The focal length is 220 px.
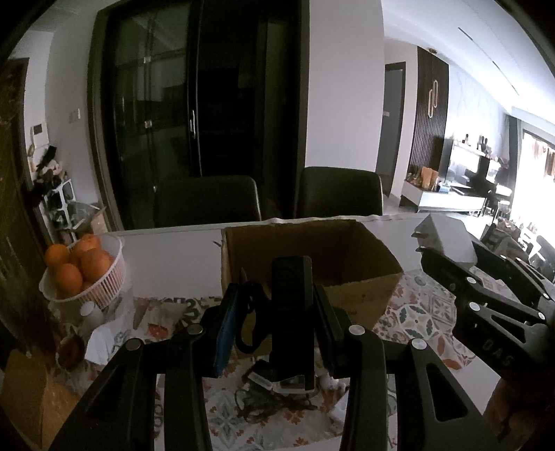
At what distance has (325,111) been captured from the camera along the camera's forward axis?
127.2 centimetres

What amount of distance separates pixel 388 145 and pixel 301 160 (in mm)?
2222

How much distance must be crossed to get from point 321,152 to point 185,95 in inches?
40.64

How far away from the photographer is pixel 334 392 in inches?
9.14

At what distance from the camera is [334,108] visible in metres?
1.27

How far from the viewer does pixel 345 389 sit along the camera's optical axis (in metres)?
0.23

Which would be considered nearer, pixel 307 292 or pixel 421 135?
pixel 307 292

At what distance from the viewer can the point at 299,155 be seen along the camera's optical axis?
1.40 meters

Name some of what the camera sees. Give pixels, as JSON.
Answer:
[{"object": "open cardboard box", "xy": [316, 263]}]

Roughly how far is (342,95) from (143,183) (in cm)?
158.5

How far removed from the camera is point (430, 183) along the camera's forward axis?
2.17m

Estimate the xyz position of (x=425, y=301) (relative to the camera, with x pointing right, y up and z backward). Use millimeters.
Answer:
(332, -165, -373)

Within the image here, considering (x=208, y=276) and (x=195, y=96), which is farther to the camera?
(x=195, y=96)

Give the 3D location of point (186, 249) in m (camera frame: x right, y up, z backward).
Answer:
(-0.239, -0.061, -0.528)

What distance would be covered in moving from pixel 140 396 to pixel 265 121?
1.64 metres

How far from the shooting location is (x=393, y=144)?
105.36 inches

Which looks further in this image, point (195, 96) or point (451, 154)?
point (451, 154)

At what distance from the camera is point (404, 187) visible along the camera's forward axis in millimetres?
2506
